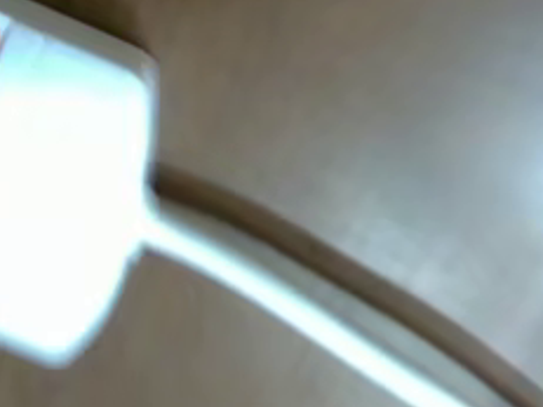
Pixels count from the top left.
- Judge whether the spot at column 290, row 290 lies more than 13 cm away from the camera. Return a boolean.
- true
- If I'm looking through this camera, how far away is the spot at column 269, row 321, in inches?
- 7.6 in
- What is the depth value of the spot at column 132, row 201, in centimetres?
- 15.1 cm
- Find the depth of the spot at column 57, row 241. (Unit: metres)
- 0.153 m
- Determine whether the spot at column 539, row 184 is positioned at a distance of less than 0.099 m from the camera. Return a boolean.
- false
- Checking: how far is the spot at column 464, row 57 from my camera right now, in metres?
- 0.166 m
